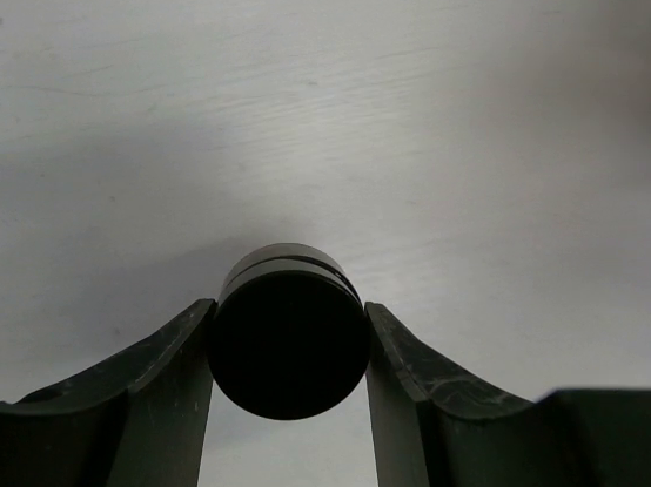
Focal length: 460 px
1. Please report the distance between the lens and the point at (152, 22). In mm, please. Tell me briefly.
About 171 millimetres from the camera.
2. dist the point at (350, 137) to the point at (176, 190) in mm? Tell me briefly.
~75 millimetres
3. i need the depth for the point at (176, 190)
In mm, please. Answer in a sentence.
I'd say 182 millimetres.
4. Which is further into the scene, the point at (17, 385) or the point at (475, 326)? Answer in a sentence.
The farther one is the point at (475, 326).
